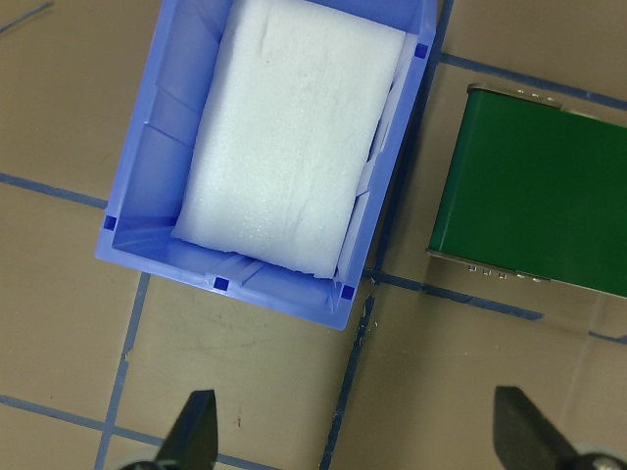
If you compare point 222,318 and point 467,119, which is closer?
point 467,119

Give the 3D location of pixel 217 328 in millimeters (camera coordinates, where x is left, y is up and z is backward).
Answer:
(109, -102, -487)

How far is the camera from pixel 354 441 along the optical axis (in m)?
0.492

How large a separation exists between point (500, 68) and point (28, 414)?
0.630 metres

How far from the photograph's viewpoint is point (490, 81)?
0.472 meters

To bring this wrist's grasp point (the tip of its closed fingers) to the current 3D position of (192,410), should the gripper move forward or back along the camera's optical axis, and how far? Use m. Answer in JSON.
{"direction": "back", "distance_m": 0.030}

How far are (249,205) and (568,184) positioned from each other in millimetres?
298

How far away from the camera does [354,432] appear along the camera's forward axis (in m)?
0.492

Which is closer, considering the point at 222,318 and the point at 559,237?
the point at 559,237

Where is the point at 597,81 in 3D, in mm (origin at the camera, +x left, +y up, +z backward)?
(-291, 159, -470)

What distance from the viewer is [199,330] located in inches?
19.21

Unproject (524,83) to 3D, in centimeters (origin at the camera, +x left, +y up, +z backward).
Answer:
(-21.5, 15.7, -47.1)

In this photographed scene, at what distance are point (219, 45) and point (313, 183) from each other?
6.48 inches

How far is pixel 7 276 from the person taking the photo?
48.8 cm

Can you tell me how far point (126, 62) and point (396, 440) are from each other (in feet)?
1.626

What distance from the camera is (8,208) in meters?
0.484

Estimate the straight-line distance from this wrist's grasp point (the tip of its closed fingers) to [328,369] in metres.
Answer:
0.339

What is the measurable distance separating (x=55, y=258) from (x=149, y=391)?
0.575ft

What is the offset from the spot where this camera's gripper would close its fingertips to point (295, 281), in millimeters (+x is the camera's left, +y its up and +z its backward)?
(33, 14, -261)

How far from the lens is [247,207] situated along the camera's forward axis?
45.1 cm

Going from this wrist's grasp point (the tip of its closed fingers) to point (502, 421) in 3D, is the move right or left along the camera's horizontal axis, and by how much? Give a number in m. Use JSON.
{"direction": "right", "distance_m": 0.045}

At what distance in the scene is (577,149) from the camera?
40.6 cm

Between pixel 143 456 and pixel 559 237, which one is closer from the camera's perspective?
pixel 559 237

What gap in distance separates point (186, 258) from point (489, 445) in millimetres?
378

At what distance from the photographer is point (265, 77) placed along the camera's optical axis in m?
0.445
